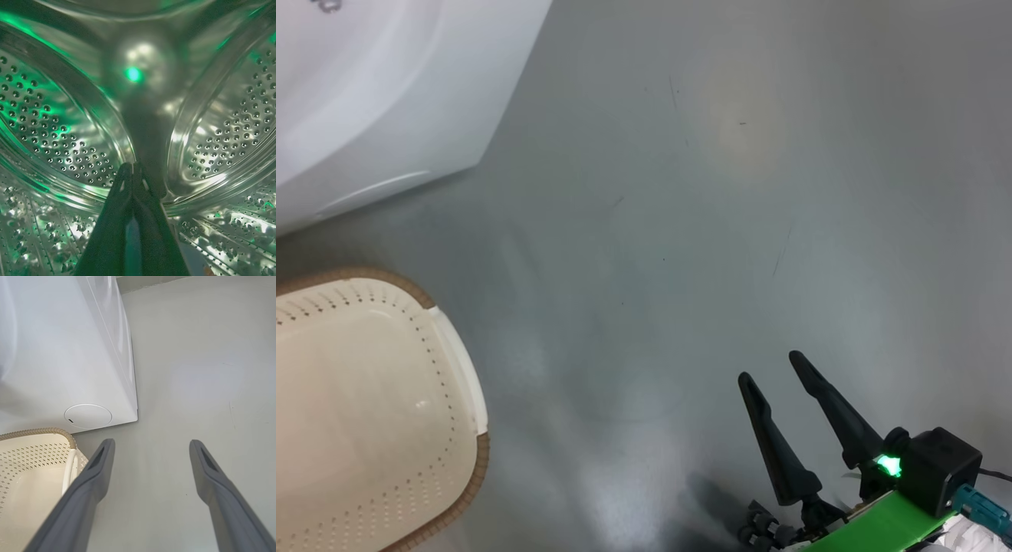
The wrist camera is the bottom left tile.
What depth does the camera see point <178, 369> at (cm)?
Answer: 55.2
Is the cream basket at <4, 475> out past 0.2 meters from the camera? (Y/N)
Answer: Y.
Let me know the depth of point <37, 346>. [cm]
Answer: 27.8
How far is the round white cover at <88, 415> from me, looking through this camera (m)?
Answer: 0.442
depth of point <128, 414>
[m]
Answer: 0.453
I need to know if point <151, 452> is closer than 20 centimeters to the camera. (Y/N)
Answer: N.
